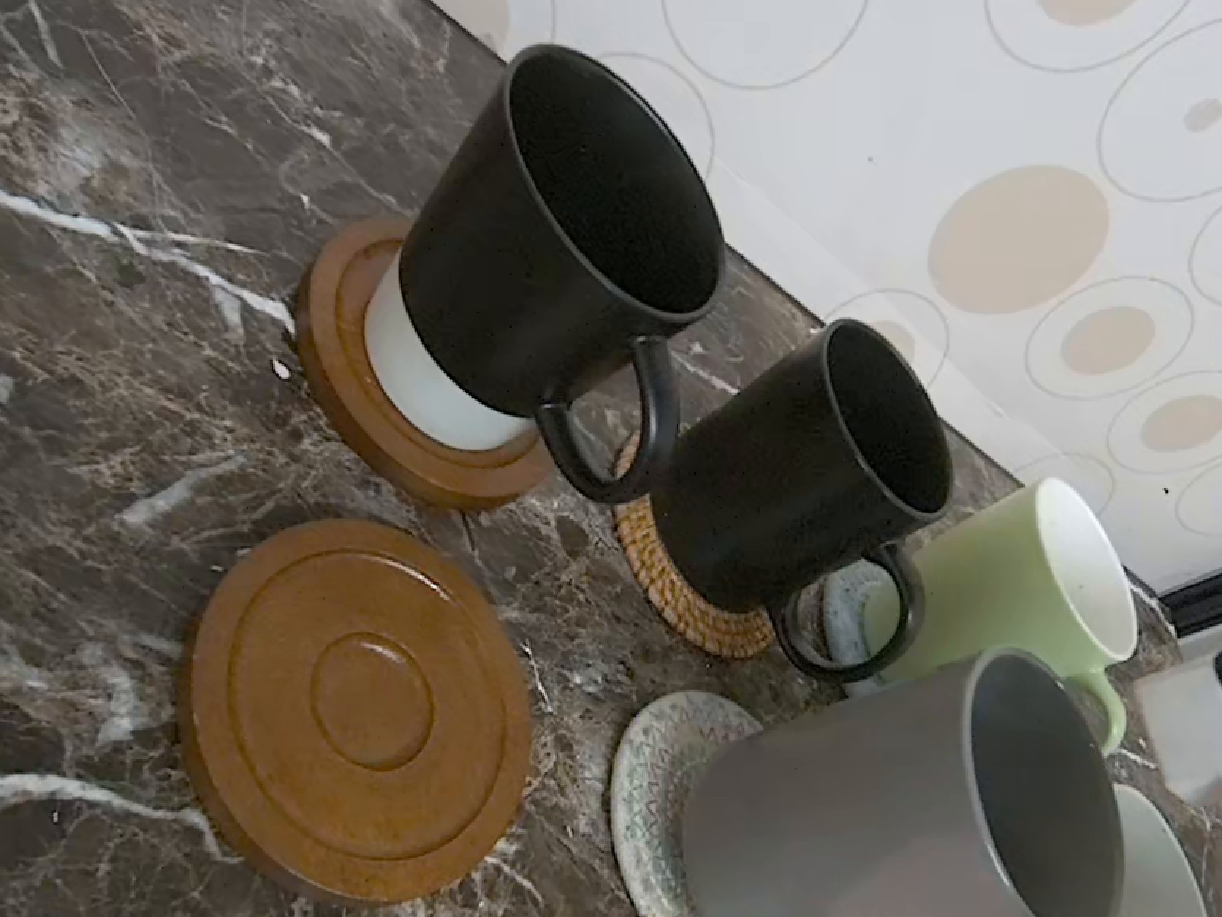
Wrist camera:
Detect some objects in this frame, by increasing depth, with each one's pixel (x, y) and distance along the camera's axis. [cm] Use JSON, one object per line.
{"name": "brown wooden coaster", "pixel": [354, 711], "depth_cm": 29.0}
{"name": "white mug", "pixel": [411, 379], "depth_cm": 32.7}
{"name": "black mug", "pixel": [569, 234], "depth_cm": 34.1}
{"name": "brown wooden coaster", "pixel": [341, 284], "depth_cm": 34.3}
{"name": "black mug", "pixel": [838, 452], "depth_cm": 35.5}
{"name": "light green mug", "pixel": [1035, 571], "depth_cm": 41.6}
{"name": "woven coaster", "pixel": [715, 631], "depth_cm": 41.8}
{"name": "speckled round coaster", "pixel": [845, 593], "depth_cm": 49.5}

